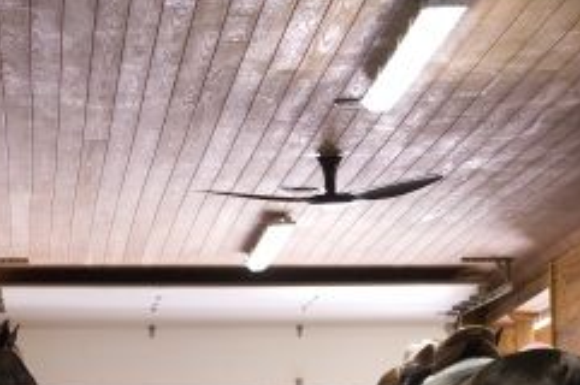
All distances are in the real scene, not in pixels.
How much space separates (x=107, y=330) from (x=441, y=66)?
9514 millimetres

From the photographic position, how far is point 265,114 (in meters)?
10.3

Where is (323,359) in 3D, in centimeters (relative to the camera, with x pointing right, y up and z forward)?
(28, -140, 1869)

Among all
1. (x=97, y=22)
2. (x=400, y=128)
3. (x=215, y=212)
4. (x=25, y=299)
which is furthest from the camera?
(x=25, y=299)

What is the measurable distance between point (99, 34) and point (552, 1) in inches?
69.5

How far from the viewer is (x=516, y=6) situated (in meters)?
8.21

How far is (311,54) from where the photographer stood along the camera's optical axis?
357 inches

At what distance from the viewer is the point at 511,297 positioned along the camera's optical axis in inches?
638

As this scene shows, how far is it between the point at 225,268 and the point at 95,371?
2.84 metres

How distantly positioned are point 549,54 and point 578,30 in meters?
0.43

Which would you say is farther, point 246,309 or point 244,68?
point 246,309

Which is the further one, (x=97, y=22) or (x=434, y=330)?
(x=434, y=330)

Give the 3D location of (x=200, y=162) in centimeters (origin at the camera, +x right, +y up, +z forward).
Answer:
(-46, 15, 1149)

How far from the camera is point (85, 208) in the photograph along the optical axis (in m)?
13.0

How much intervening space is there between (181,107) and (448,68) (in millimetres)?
1377

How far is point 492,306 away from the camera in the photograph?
55.1ft

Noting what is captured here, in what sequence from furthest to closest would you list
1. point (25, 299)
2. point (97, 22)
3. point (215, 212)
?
point (25, 299) → point (215, 212) → point (97, 22)

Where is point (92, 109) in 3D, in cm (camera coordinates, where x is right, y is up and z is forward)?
(-89, 37, 1010)

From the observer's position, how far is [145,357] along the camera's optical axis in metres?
18.4

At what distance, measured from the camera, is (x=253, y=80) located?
9.56 meters

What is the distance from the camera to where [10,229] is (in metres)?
13.9

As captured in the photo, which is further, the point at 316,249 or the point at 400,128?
the point at 316,249

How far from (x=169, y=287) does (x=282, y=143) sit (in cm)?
518
